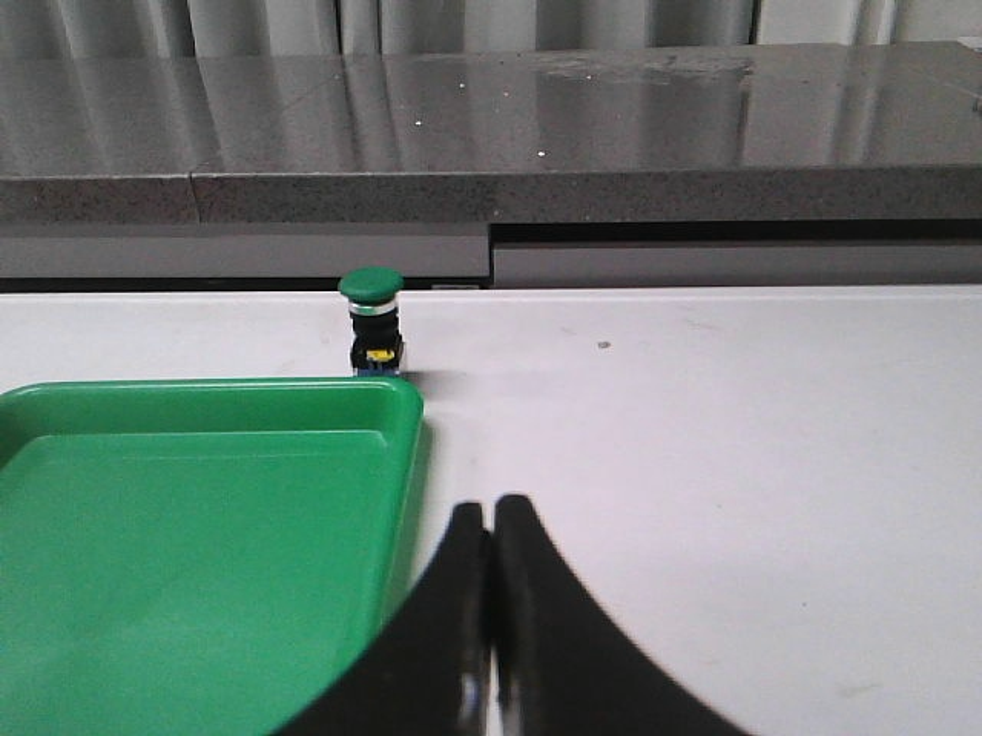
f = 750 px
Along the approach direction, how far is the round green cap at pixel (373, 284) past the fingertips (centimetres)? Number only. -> 32.6
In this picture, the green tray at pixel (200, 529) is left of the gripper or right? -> left
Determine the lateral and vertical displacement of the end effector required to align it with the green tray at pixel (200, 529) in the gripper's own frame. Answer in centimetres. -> 14.5 to the left, 14.3 down
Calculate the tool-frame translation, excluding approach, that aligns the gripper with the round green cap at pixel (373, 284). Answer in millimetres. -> 71 to the left, 47 down
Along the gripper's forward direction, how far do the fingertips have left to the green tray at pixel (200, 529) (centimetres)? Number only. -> 22.1
